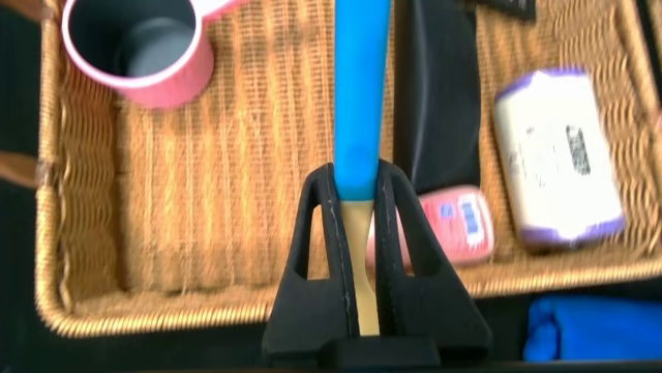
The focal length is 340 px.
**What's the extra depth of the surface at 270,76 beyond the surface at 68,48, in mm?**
67 millimetres

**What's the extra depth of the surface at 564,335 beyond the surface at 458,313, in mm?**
154 millimetres

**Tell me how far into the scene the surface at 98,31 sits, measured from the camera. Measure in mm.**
247 millimetres

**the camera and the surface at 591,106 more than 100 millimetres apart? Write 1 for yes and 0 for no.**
1

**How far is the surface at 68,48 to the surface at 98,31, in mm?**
43 millimetres

